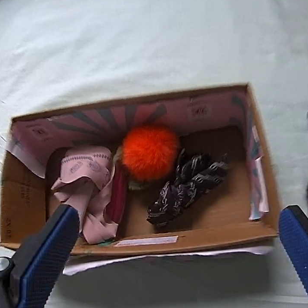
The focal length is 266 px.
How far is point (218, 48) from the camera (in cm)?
41.4
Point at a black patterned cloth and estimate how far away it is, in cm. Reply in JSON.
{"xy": [186, 189], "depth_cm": 30.5}
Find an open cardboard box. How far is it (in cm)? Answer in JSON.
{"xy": [21, 212], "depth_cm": 29.3}
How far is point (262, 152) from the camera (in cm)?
24.8
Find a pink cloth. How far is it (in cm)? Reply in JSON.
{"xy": [86, 182], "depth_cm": 28.0}
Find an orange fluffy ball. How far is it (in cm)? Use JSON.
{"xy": [148, 153], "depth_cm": 30.0}
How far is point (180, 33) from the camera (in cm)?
43.8
